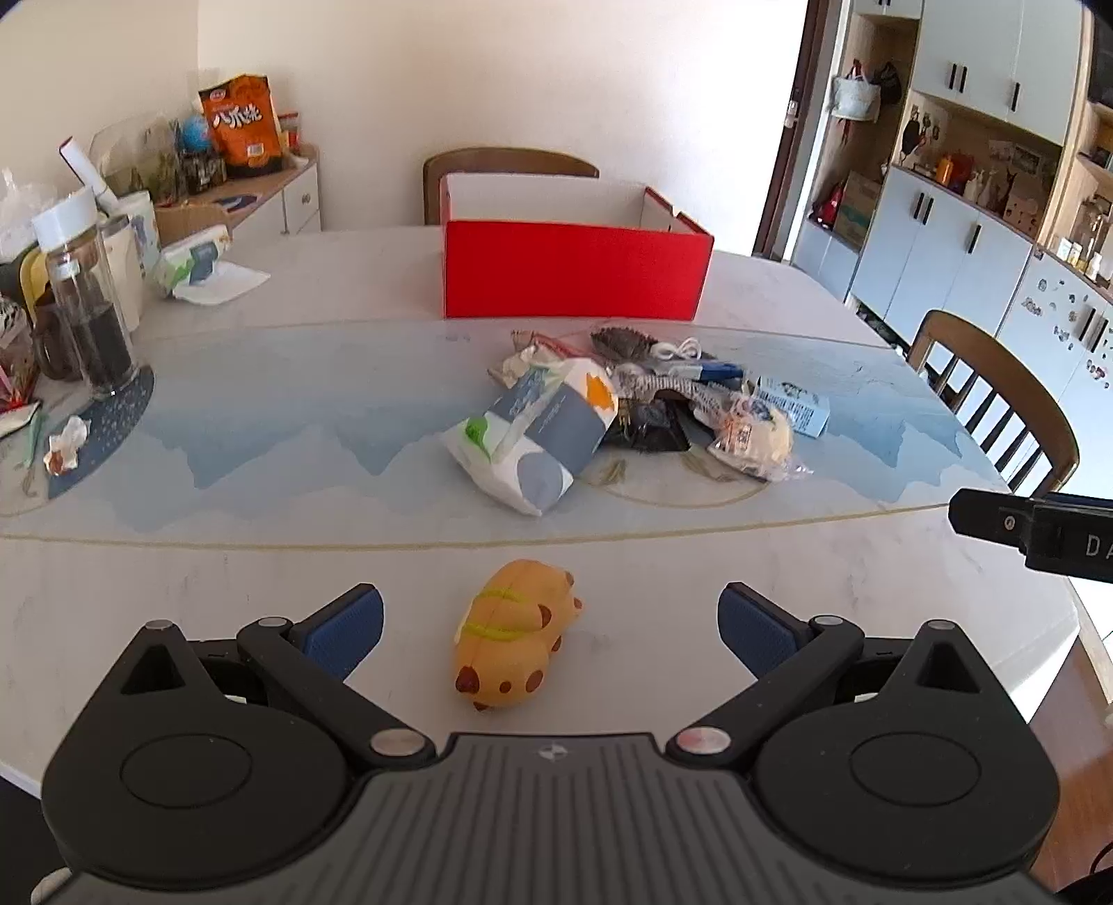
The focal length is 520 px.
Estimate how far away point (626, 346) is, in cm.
47.0
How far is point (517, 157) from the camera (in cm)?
117.4
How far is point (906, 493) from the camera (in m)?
0.39
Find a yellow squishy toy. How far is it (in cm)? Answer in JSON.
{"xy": [512, 626], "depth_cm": 23.0}
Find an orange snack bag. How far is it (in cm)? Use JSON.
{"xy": [237, 108], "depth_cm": 79.1}
